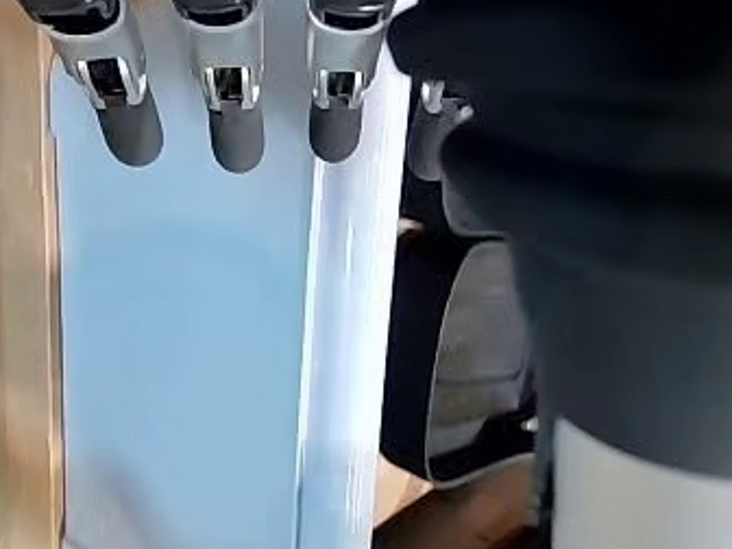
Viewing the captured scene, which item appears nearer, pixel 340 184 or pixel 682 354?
pixel 682 354

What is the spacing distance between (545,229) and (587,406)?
1.8cm

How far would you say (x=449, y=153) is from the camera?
73 mm

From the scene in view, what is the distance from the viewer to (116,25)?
126 millimetres

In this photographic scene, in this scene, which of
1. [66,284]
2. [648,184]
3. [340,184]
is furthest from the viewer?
[66,284]

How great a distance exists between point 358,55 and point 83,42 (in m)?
0.058

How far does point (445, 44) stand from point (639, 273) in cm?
2.7

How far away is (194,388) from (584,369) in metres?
0.321

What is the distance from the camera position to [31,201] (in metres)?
0.501

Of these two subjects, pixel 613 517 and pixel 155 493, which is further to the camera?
pixel 155 493

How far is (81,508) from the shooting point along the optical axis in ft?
1.677

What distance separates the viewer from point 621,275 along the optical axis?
0.197 feet

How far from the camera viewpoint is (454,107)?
162 millimetres

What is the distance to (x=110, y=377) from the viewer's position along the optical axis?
45.0cm

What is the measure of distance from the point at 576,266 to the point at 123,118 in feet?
0.403

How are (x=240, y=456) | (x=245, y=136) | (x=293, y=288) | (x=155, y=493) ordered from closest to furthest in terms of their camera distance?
1. (x=245, y=136)
2. (x=293, y=288)
3. (x=240, y=456)
4. (x=155, y=493)

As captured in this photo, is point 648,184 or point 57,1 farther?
point 57,1

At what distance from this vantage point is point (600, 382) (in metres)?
0.066

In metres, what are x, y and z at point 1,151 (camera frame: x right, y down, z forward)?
(-0.297, -0.101, 0.529)

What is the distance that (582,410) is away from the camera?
0.225 feet

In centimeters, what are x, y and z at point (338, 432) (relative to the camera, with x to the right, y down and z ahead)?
(-1.1, 6.5, 27.6)

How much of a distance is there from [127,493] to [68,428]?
0.111 metres

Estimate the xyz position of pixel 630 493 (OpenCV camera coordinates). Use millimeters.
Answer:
(25, 21, 68)
